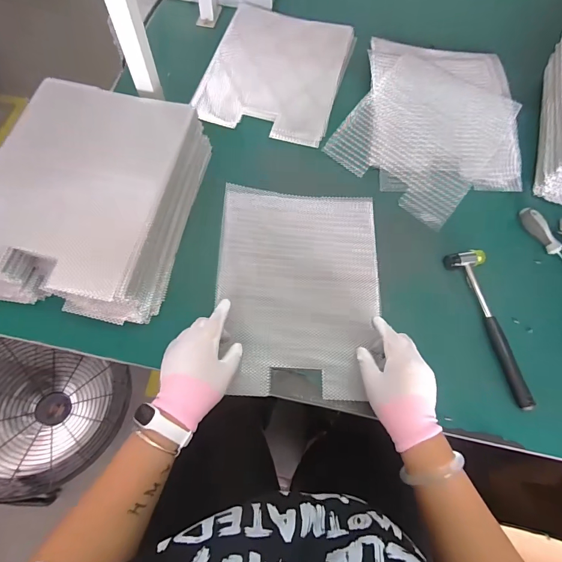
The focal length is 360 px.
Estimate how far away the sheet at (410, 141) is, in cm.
67.5
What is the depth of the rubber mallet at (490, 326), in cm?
54.6
